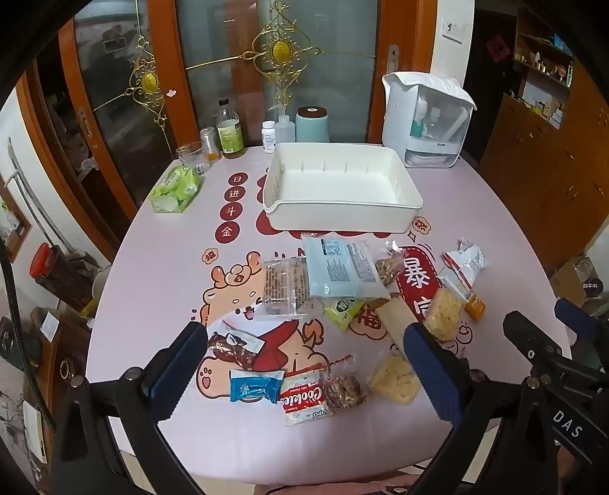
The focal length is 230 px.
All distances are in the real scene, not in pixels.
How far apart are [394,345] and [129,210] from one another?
1225mm

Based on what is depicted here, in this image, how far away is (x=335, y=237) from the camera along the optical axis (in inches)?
18.61

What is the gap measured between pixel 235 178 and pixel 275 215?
10.25 inches

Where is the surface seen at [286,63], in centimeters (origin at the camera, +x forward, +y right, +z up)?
(52.6, -5.1, 58.7)

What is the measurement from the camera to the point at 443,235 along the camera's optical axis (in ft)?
1.569

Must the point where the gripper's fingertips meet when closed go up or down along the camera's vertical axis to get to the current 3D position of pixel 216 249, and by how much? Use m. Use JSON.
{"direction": "up", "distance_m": 0.052}

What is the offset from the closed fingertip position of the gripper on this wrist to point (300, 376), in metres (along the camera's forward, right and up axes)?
(0.174, -0.002, -0.134)

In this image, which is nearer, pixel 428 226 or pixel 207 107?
pixel 428 226

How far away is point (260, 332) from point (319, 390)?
131mm

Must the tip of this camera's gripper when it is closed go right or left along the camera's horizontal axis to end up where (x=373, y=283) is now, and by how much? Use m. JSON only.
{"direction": "right", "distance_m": 0.110}

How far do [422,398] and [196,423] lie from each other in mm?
348

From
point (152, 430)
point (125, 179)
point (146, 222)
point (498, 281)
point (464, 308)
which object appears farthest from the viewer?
point (125, 179)

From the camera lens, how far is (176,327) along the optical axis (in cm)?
35.7

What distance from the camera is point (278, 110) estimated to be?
66.2 cm

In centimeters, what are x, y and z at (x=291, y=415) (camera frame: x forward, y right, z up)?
(26.7, -1.6, -21.3)

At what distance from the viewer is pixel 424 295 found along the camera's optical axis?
0.389 meters

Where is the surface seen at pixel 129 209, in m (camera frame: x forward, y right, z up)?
(0.910, -0.860, 0.242)

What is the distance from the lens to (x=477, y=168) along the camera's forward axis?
177.8cm

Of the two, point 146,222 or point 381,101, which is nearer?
point 146,222

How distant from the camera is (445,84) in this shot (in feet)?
1.434

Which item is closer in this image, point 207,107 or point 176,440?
point 176,440

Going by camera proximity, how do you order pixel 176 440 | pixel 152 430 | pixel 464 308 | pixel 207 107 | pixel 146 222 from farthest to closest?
pixel 207 107
pixel 146 222
pixel 464 308
pixel 176 440
pixel 152 430

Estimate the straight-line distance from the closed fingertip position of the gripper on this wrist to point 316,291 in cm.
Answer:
19.8

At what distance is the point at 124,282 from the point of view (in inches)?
16.18

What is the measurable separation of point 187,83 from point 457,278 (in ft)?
2.950

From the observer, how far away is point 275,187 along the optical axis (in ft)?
1.760

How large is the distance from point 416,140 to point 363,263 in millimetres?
443
